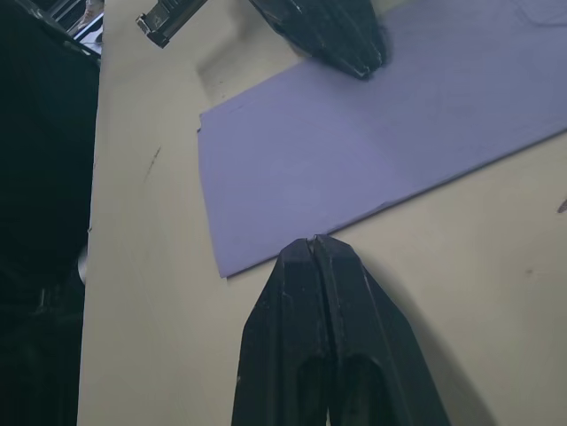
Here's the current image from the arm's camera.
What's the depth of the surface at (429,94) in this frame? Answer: About 10.9 centimetres
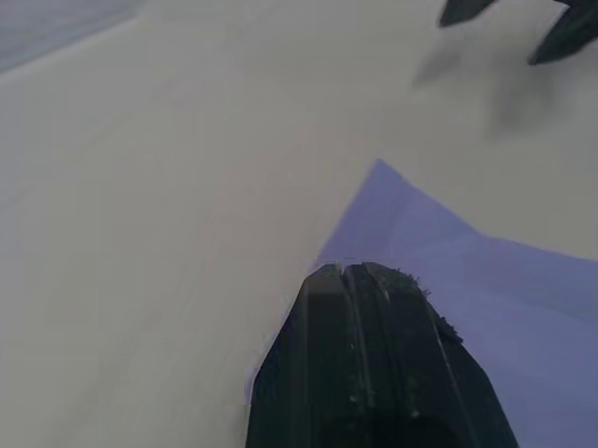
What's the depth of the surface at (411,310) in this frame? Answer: About 6.7 centimetres
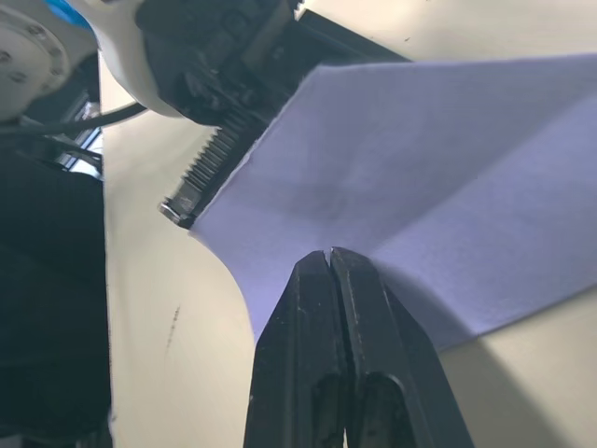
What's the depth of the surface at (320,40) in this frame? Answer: About 10.0 centimetres
